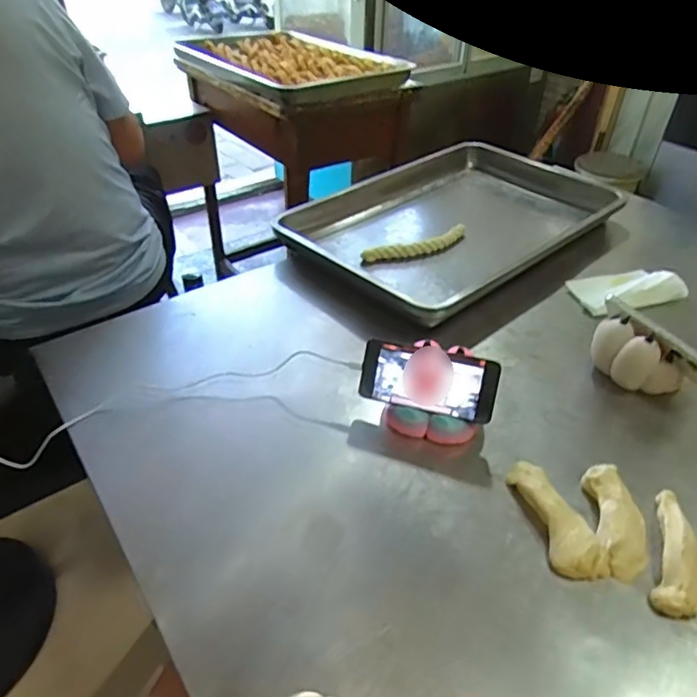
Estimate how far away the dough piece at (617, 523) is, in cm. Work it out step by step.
Edge pixels: (595, 465), (635, 578)
Real size ~ 12.5 cm
Size in pixels = sqrt((635 - 595)**2 + (578 - 465)**2) = 120 px
Focal length ~ 540 px
Depth = focal length * real size / size in pixels = 540 * 12.5 / 120 = 56.2 cm
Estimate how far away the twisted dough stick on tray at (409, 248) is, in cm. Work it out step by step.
Edge pixels: (361, 262), (465, 235)
Real size ~ 20.0 cm
Size in pixels = sqrt((465 - 361)**2 + (262 - 235)**2) = 107 px
Depth = focal length * real size / size in pixels = 540 * 20.0 / 107 = 100.9 cm
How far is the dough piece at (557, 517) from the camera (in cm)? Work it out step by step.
Edge pixels: (516, 462), (594, 579)
Real size ~ 14.8 cm
Size in pixels = sqrt((594 - 516)**2 + (579 - 462)**2) = 141 px
Depth = focal length * real size / size in pixels = 540 * 14.8 / 141 = 56.7 cm
